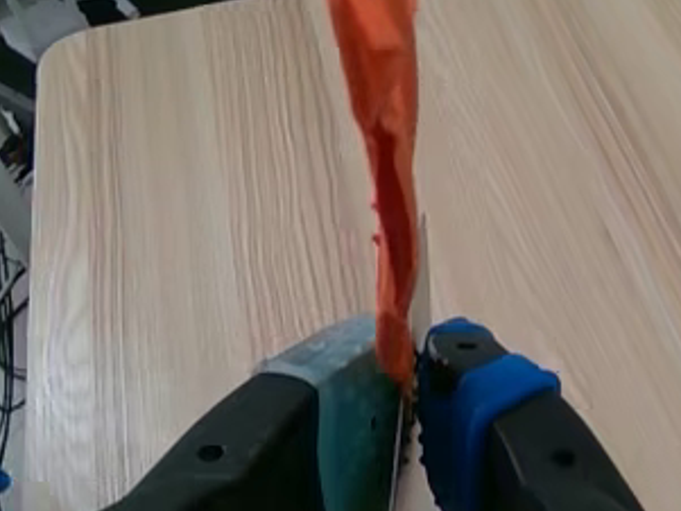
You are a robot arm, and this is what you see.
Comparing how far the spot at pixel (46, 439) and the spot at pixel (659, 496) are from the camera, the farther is the spot at pixel (46, 439).
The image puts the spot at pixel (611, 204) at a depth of 53.2 centimetres.
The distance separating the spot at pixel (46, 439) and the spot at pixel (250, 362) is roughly 11.3 centimetres.
